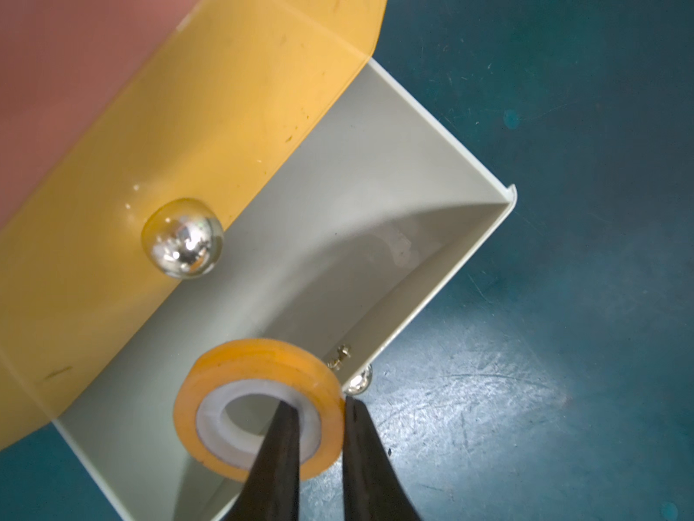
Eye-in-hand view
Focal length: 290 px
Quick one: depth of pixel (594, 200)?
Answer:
22.6 cm
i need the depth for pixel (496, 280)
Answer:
22.3 cm
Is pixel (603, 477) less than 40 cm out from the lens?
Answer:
Yes
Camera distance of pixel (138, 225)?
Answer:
7.5 cm
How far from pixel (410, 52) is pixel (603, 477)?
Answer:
31.9 cm
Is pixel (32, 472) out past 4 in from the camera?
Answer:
Yes
